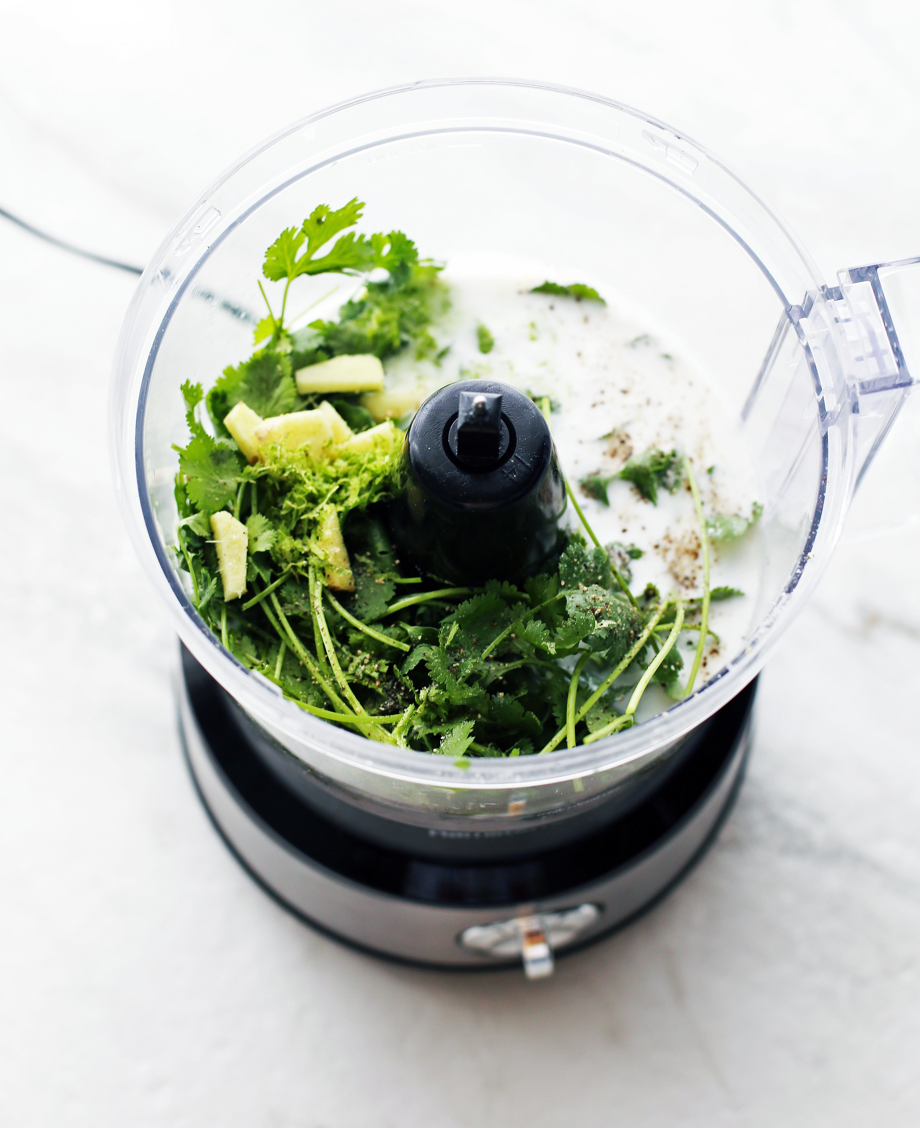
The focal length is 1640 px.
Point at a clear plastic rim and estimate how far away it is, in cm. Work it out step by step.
Pixel: (287, 710)
Edge pixels: (134, 303), (710, 715)
Apparent span = sqrt((710 - 134)**2 + (715 - 303)**2) = 708 px
Physical span ~ 19.2 cm
Distance from the camera = focal length * physical span / apparent span = 1640 * 19.2 / 708 = 44.5 cm
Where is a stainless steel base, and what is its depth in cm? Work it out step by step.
Pixel: (450, 921)
Edge pixels: (234, 853), (672, 885)
Apparent span = sqrt((672 - 234)**2 + (885 - 853)**2) = 439 px
Physical span ~ 14.9 cm
Distance from the camera = focal length * physical span / apparent span = 1640 * 14.9 / 439 = 55.7 cm
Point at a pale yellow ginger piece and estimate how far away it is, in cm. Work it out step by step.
Pixel: (342, 374)
Edge pixels: (297, 380), (383, 370)
Apparent span = sqrt((383 - 297)**2 + (380 - 370)**2) = 87 px
Physical span ~ 2.7 cm
Distance from the camera = focal length * physical span / apparent span = 1640 * 2.7 / 87 = 50.9 cm
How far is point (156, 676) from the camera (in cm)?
63.2
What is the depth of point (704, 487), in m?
0.53
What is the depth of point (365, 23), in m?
0.68
